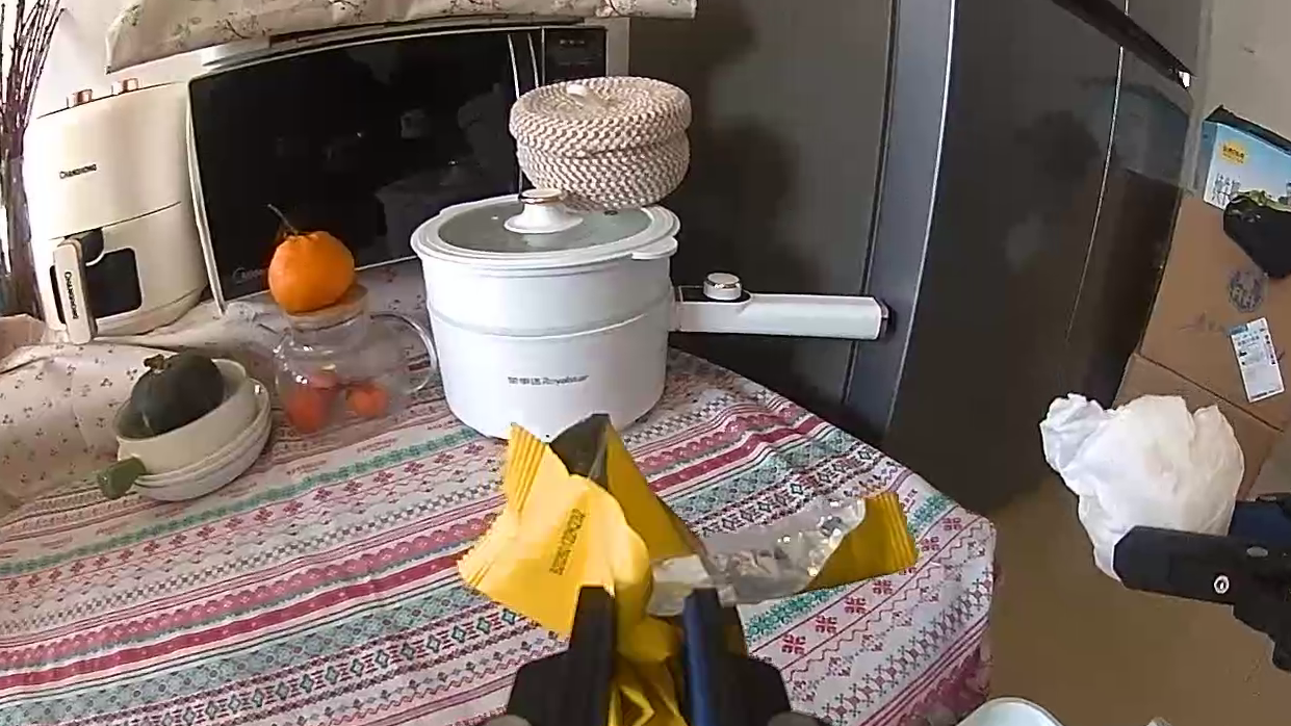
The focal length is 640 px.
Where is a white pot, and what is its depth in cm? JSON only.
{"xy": [549, 326], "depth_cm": 47.9}
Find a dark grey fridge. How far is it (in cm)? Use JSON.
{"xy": [936, 53], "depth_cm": 44.0}
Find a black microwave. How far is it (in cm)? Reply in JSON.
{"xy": [353, 137], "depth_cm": 52.6}
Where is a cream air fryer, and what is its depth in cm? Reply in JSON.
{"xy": [115, 241], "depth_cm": 49.5}
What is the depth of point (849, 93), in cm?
54.8
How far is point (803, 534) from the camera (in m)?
0.142
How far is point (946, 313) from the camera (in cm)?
59.2
